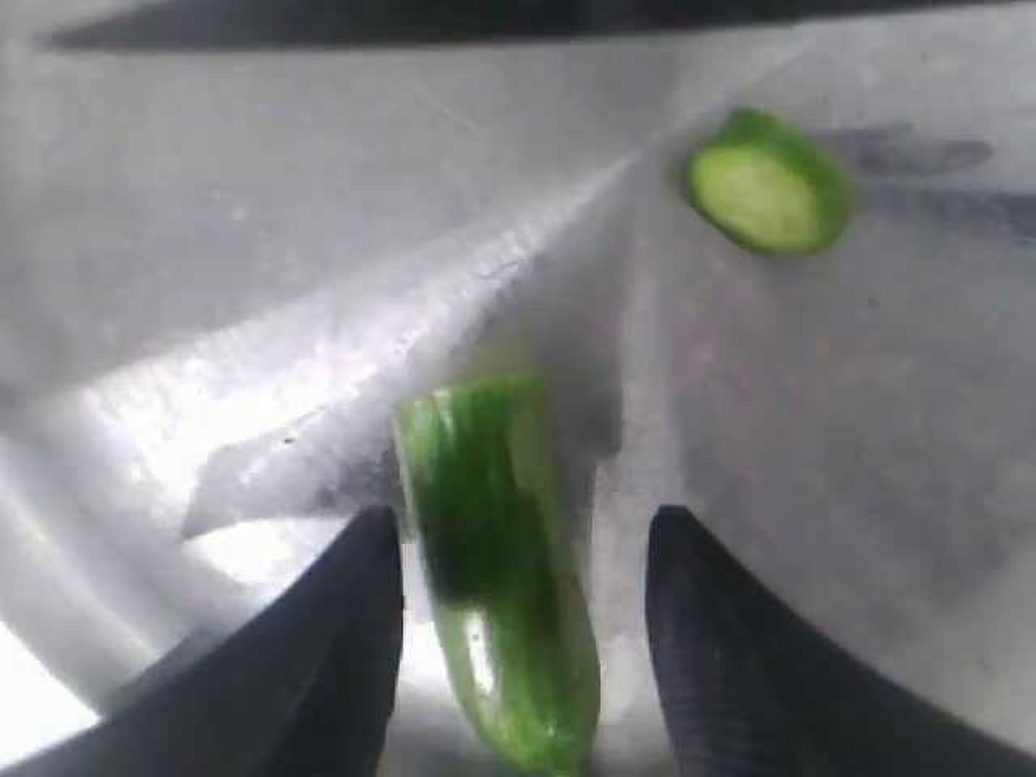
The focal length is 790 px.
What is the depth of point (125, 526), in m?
0.138
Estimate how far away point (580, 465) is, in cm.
14.2
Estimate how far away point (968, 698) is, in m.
0.146
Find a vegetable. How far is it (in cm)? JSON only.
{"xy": [764, 182], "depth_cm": 12.5}
